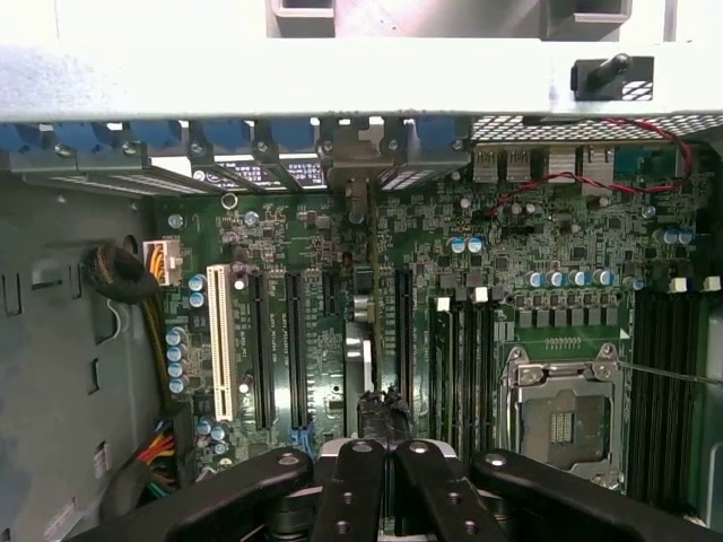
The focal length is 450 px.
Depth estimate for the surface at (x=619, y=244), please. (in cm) 25.8 centimetres
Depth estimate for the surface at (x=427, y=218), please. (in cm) 25.1 centimetres
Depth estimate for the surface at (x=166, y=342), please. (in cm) 24.8 centimetres
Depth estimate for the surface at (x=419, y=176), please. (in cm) 17.3 centimetres
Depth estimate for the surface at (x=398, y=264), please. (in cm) 25.3 centimetres
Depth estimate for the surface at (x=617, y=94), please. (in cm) 10.2 centimetres
